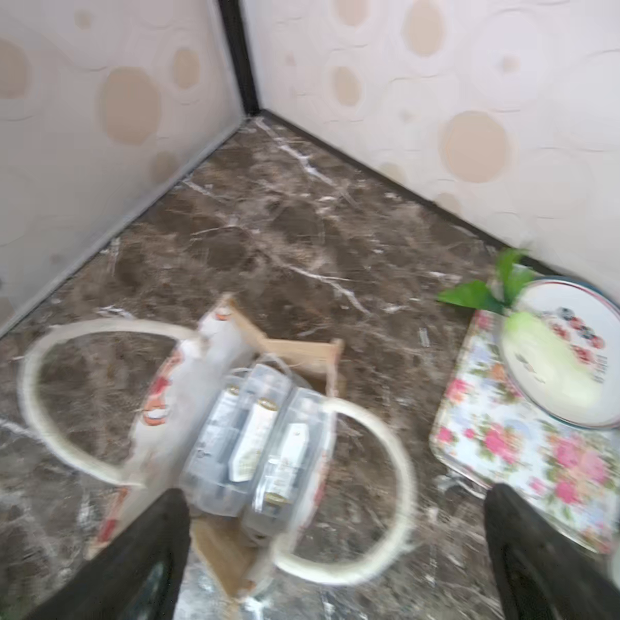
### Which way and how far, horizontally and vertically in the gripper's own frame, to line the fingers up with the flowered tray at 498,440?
7.8 inches right and 9.5 inches down

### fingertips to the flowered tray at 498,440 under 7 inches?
no

